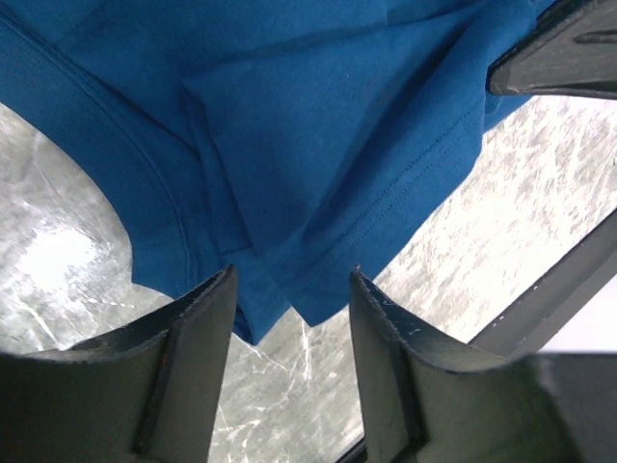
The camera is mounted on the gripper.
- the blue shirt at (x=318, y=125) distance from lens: 17.2 centimeters
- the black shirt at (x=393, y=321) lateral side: no black shirt visible
